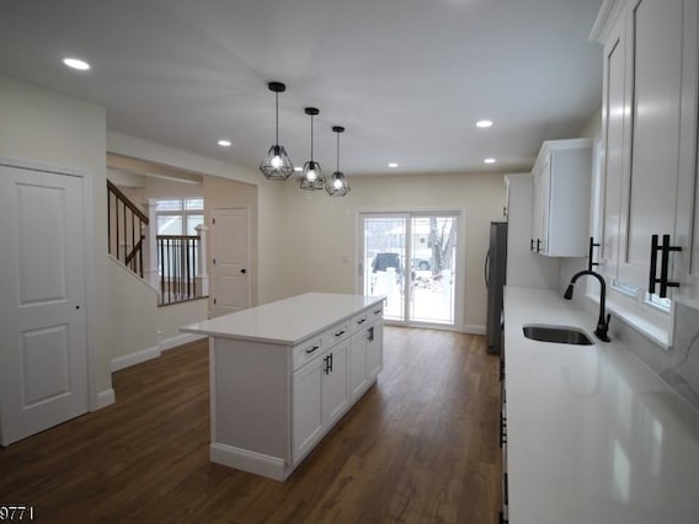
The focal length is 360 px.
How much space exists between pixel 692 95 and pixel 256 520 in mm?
2436

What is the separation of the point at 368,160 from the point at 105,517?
14.5 ft

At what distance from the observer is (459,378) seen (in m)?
3.92

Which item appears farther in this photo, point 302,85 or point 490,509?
point 302,85

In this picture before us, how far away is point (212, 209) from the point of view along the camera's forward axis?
638 centimetres

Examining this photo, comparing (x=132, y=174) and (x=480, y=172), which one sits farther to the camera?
(x=132, y=174)

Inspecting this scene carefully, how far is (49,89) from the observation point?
287 cm

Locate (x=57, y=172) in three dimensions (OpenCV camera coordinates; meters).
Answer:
(-2.29, -0.70, 2.95)

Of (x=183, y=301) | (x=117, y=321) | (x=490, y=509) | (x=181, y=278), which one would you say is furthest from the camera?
(x=181, y=278)

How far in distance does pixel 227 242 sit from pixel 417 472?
5.00m

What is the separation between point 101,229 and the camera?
3.29 metres

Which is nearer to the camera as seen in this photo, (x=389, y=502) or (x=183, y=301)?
(x=389, y=502)

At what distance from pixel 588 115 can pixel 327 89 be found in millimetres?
2241

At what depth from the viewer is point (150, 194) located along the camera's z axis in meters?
9.04

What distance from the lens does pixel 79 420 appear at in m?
3.09

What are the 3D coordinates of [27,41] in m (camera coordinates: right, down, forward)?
(-1.86, -1.28, 2.18)

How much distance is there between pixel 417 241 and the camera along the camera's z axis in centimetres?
609

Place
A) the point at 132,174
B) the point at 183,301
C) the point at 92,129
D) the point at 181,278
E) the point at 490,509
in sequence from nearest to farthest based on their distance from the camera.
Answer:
1. the point at 490,509
2. the point at 92,129
3. the point at 183,301
4. the point at 181,278
5. the point at 132,174

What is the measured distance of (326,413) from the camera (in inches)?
105

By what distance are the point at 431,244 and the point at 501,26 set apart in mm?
4287

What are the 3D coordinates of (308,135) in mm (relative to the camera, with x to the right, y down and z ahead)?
(-434, -1346, 3907)

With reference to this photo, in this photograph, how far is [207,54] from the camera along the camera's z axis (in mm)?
2249

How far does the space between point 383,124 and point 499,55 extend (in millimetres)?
1451
